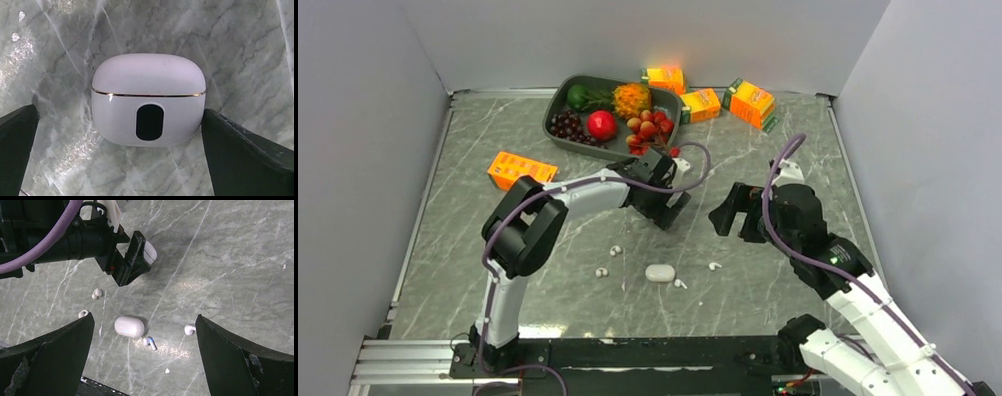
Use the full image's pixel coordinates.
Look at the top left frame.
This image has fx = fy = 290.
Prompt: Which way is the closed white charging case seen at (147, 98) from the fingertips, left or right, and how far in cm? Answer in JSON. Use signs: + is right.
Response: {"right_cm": 1.4}

